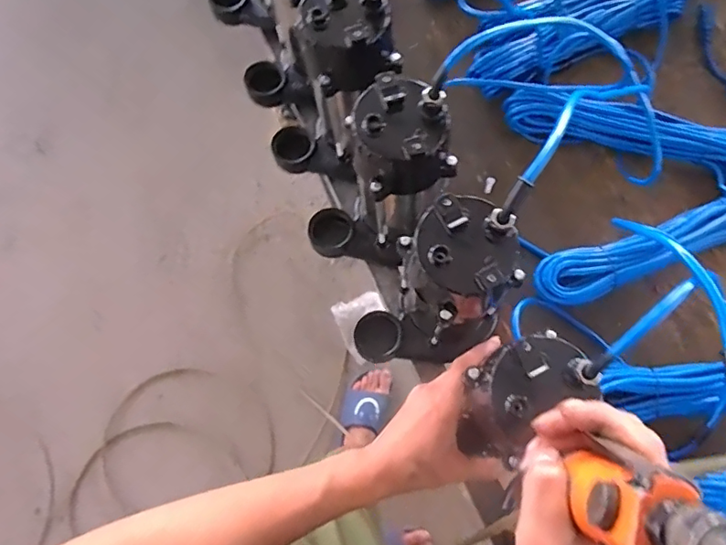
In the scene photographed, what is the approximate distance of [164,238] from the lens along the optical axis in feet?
5.303

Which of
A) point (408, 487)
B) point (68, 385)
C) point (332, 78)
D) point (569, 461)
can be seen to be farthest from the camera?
point (68, 385)

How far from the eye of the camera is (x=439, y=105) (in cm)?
45.3

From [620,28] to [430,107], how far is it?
0.432 meters

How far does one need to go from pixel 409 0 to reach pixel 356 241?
417mm

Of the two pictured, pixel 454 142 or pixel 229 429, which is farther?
pixel 229 429

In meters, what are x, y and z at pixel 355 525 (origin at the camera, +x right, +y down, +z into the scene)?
(-0.005, 0.287, 0.634)

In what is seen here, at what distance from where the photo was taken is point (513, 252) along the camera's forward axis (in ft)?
1.378

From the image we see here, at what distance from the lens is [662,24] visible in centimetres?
68.7

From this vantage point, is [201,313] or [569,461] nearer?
[569,461]

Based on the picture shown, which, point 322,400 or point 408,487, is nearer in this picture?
point 408,487

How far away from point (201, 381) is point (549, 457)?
4.286 feet

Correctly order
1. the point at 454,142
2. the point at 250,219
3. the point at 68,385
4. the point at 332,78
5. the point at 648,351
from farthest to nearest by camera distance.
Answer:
the point at 68,385 > the point at 250,219 > the point at 454,142 > the point at 648,351 > the point at 332,78

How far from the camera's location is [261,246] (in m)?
1.514

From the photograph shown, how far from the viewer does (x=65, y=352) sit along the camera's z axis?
1980mm

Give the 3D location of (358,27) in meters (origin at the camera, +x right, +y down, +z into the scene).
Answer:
(-0.002, -0.224, 0.480)

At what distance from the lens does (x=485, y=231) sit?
0.429m

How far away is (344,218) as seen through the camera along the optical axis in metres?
0.637

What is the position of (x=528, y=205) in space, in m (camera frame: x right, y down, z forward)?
(0.231, -0.094, 0.709)

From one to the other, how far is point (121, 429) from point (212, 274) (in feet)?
1.532

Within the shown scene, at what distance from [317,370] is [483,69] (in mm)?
977

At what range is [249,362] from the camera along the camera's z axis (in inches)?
58.69

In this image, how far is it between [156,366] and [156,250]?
42.5 cm
